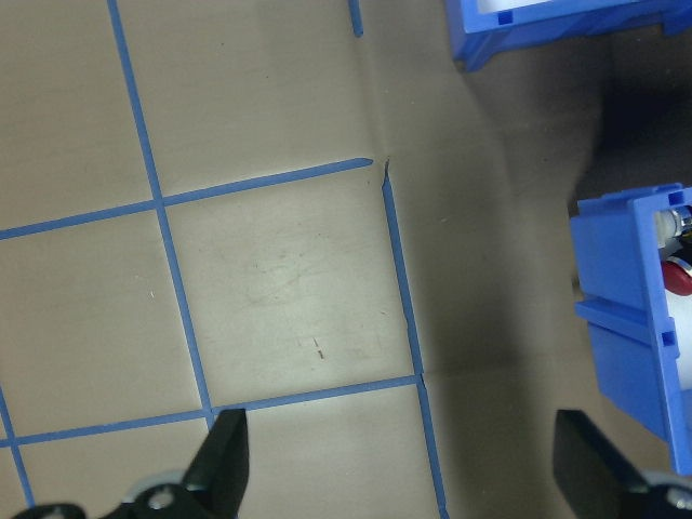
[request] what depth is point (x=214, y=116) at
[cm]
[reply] ~51.7 centimetres
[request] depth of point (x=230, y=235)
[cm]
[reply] ~53.3 centimetres
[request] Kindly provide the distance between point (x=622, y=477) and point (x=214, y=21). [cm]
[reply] ~52.8 centimetres
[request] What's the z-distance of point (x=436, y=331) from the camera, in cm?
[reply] ~53.3 centimetres
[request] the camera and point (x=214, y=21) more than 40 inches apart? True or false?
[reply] false
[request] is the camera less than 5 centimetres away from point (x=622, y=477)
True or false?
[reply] false
